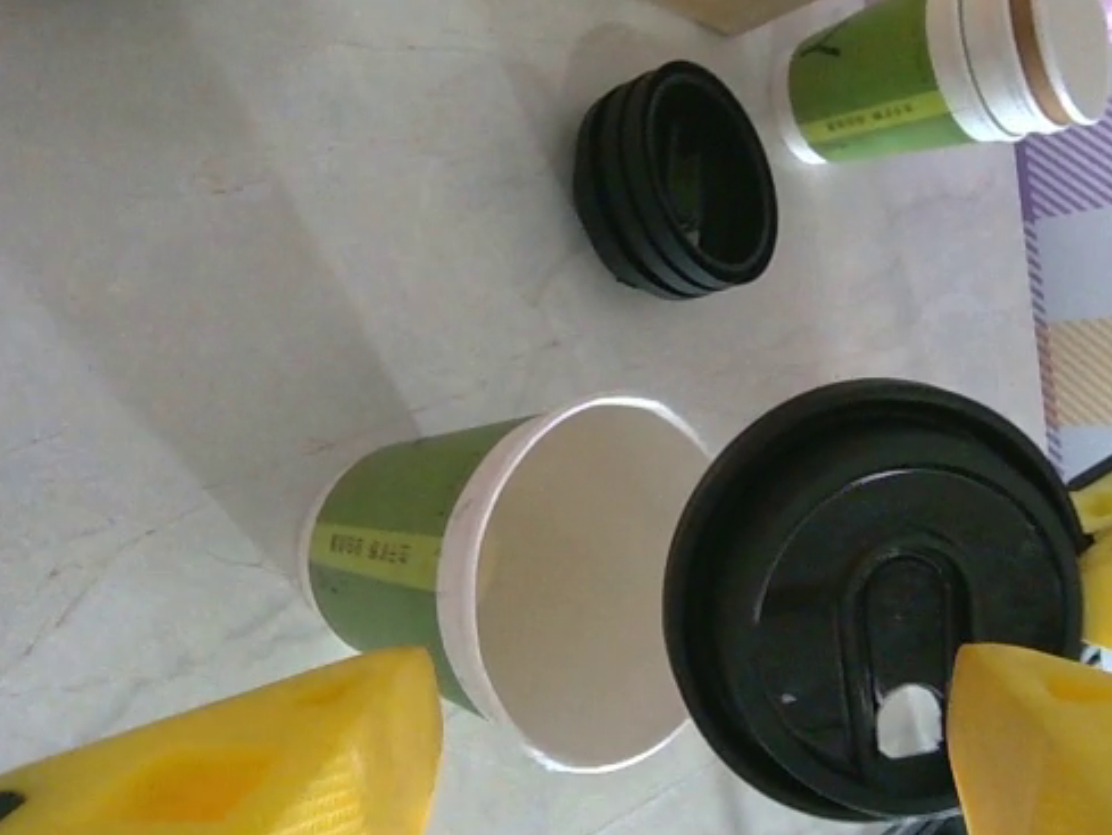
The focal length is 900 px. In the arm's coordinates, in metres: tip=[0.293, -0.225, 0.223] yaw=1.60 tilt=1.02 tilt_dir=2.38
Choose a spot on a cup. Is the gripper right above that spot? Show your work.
Cup: at (503, 547)
Where the gripper would land: (88, 599)
Error right in the picture ≈ 0.109 m
Error up in the picture ≈ 0.011 m
Picture right, in the arm's axes = (cos(yaw), sin(yaw)) = (cos(1.60), sin(1.60)) = (-0.029, 1.000)
Picture up, in the arm's axes = (-sin(yaw), cos(yaw)) = (-1.000, -0.029)
Move = error right × picture right + error up × picture up = 0.109 × (-0.029, 1.000) + 0.011 × (-1.000, -0.029) = (-0.014, 0.109) m
Target = tip + move = (0.293, -0.225) + (-0.014, 0.109) = (0.279, -0.116) m
Length of the move = √((-0.014)² + 0.109²) = 0.110 m
Lined up (within 0.02 m)? 0.110 ≥ 0.02, so no
